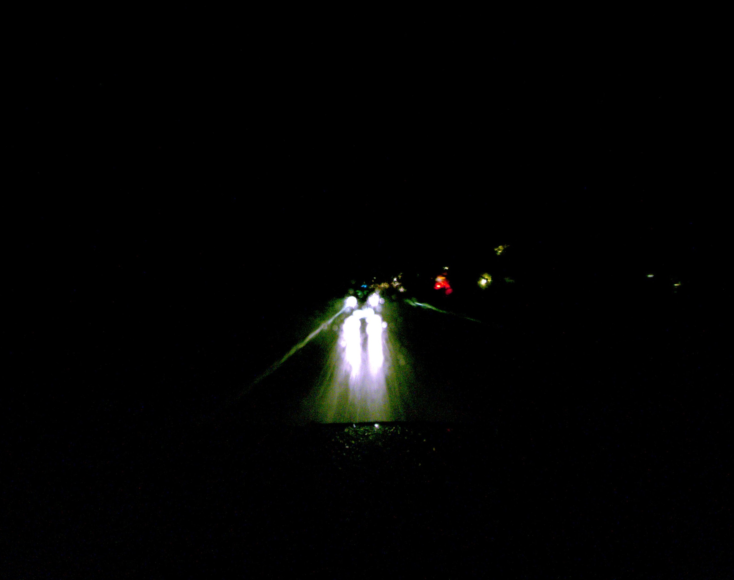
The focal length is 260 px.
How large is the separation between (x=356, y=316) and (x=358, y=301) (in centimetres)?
95

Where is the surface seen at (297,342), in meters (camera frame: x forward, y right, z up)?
(7.57, -2.08, -1.46)

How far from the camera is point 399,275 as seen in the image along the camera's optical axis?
5872cm

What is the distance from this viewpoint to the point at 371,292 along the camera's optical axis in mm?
19197

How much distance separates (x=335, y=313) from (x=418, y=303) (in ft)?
30.9

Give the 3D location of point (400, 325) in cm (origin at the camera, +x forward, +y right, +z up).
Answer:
(1140, 141, -143)

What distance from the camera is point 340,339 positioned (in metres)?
8.77

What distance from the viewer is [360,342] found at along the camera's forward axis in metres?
8.12

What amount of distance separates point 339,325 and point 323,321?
977 mm

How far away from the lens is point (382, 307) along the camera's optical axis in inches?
877

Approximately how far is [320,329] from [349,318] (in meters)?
4.71

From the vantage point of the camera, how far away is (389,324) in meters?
12.1

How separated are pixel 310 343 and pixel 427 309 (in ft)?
39.2

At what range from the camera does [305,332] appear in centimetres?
978

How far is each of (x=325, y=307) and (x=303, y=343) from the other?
11910 mm

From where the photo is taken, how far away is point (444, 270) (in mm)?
18088

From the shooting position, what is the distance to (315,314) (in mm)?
15123

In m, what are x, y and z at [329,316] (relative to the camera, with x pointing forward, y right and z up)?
(15.44, -2.31, -1.39)
